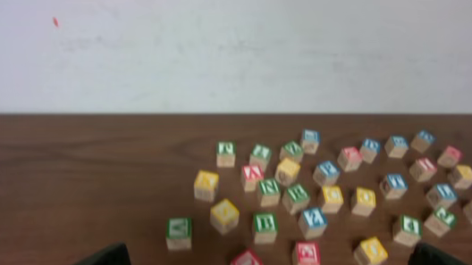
Which side of the image would the yellow cube seen at (206,178) move toward on its way to the bare-wood cube seen at (349,160), the left or the right?
=> Right
I'm curious, is the yellow cube seen at (206,178) wider than 5 cm?
=> No
With the gripper camera view in mind, would the bare-wood cube seen at (349,160) be wider than 7 cm?
=> No
